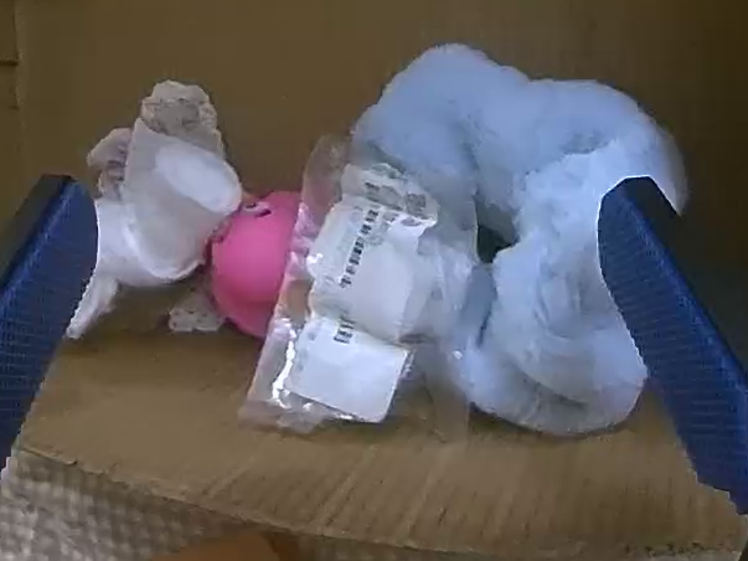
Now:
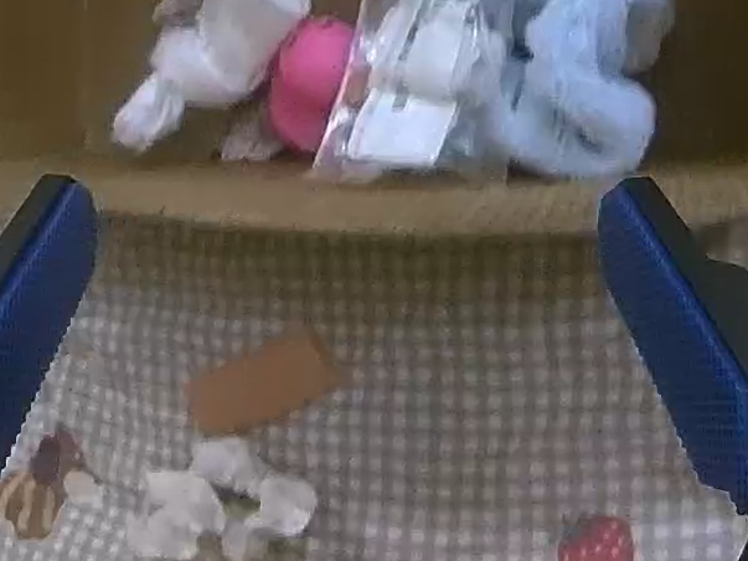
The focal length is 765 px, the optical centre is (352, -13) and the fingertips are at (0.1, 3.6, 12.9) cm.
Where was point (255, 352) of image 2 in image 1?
[216, 539]
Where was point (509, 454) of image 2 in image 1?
out of view
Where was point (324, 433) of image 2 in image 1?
out of view
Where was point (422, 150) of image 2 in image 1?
[368, 402]
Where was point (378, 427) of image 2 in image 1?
out of view
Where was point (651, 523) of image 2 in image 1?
out of view
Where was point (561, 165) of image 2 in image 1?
[532, 420]
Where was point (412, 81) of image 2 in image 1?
[357, 314]
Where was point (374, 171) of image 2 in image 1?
[314, 420]
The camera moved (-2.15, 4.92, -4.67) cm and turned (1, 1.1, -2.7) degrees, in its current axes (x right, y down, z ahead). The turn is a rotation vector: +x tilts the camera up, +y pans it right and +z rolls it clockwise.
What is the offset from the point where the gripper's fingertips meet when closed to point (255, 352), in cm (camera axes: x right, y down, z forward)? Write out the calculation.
In image 1: (216, 539)
Lens distortion: too large to triangulate
Estimated depth ≈ 22.6 cm
Right of the camera ≈ -3.2 cm
Down from the camera ≈ 11.8 cm
From the fingertips = (right, down, depth) − fingertips = (-3.2, 11.8, 22.6) − (0.1, 3.6, 12.9) = (-3.3, 8.2, 9.7) cm
Between the fingers? no
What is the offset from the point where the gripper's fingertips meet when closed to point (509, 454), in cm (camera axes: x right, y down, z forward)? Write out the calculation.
In image 1: out of view, so can't triangulate
Estimated depth ≈ 18.6 cm
Right of the camera ≈ 4.5 cm
Down from the camera ≈ 13.4 cm
From the fingertips = (right, down, depth) − fingertips = (4.5, 13.4, 18.6) − (0.1, 3.6, 12.9) = (4.4, 9.8, 5.7) cm
Between the fingers? no
